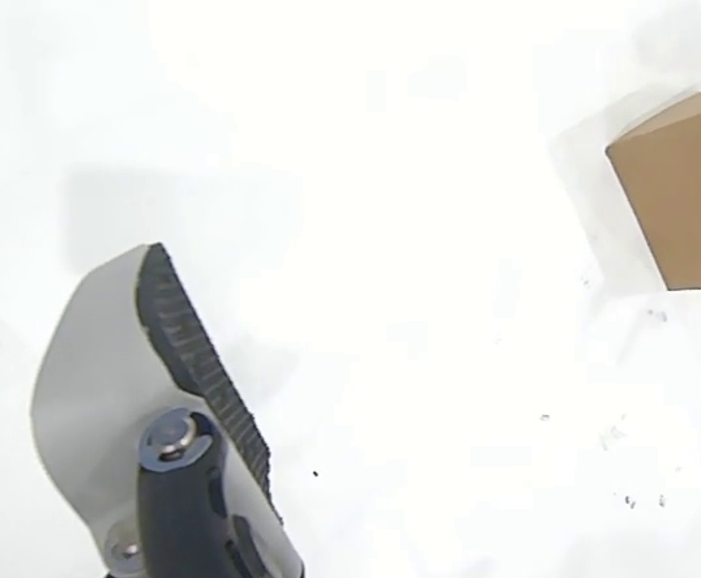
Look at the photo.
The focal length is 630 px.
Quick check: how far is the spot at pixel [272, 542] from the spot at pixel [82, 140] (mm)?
roughly 163 mm

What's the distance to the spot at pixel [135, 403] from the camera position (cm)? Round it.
roughly 9 cm

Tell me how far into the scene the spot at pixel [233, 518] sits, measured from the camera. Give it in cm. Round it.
roughly 8 cm

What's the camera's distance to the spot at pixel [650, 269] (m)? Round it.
roughly 0.28 m

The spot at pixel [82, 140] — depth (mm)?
roughly 211 mm

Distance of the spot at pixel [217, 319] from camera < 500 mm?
yes

